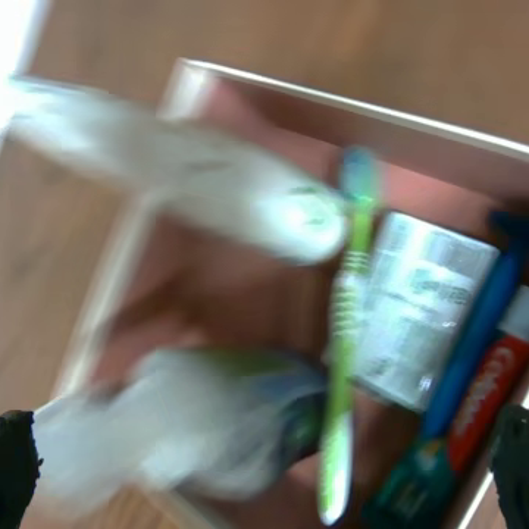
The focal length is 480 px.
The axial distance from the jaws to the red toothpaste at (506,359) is 0.102m.
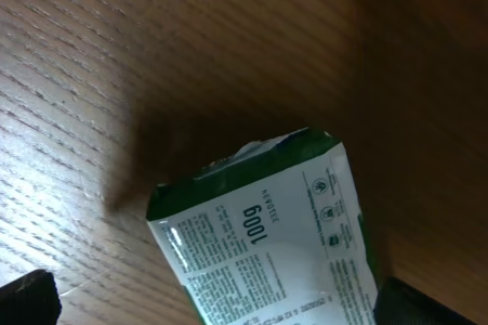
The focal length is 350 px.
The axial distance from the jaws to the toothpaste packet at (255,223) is 0.011m.
